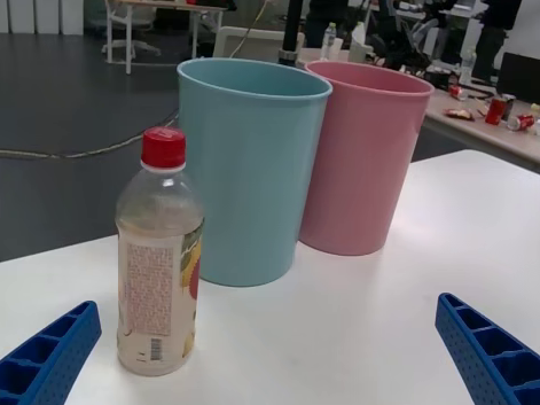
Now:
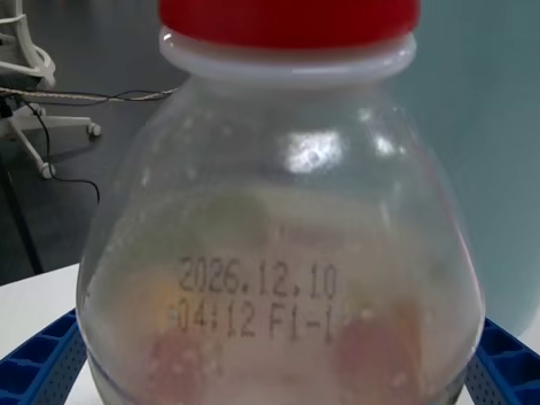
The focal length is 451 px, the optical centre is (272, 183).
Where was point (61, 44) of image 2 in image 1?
out of view
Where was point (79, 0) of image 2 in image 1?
out of view
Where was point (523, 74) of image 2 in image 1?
[249, 163]
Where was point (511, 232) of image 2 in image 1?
[258, 222]
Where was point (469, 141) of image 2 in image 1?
[235, 186]
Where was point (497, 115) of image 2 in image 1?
[243, 176]
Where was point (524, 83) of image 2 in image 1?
[250, 166]
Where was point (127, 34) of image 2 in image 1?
[26, 84]
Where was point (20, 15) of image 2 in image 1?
out of view
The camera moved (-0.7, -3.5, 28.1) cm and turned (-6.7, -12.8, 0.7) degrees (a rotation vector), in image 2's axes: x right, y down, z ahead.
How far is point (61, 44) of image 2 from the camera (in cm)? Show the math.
Same point in image 1: out of view, so can't triangulate
Estimated depth ≈ 355.5 cm
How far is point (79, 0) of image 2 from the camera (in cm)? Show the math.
Same point in image 1: out of view, so can't triangulate
Estimated depth ≈ 497.7 cm
